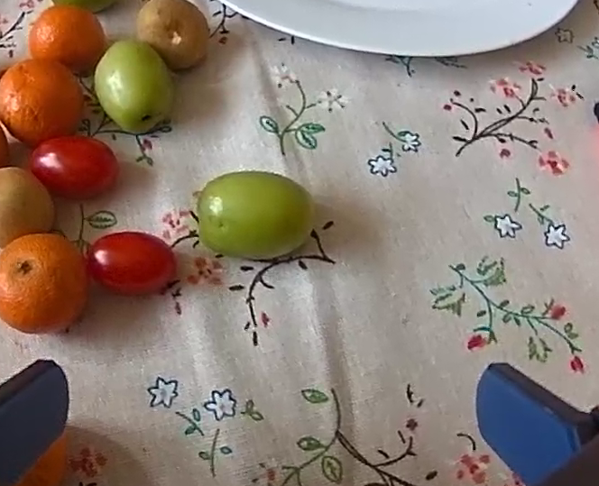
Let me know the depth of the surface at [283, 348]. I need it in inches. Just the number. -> 7.9
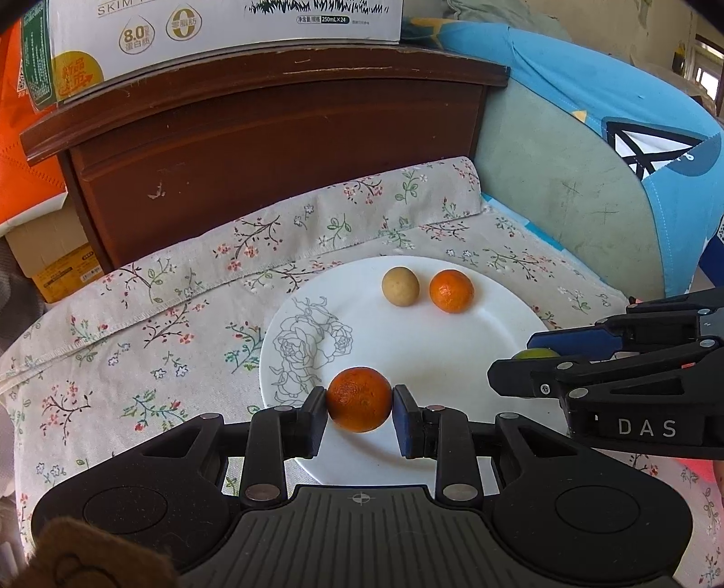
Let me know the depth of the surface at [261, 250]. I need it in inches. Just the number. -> 10.5
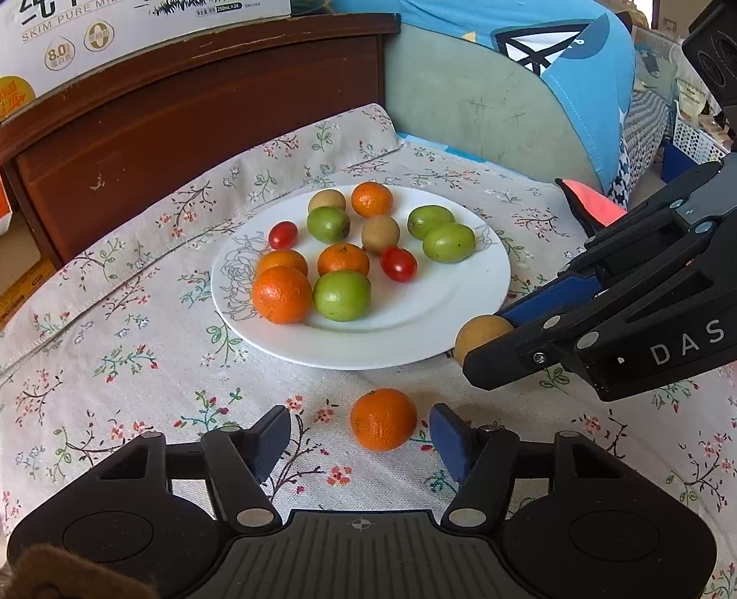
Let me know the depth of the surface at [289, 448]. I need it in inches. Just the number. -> 6.3
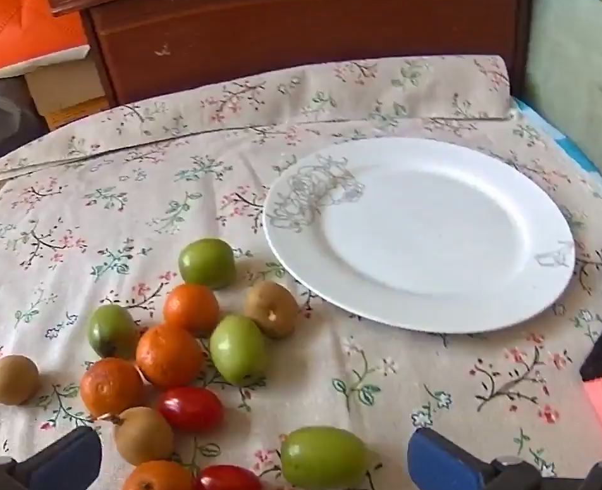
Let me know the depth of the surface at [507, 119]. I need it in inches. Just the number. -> 16.9
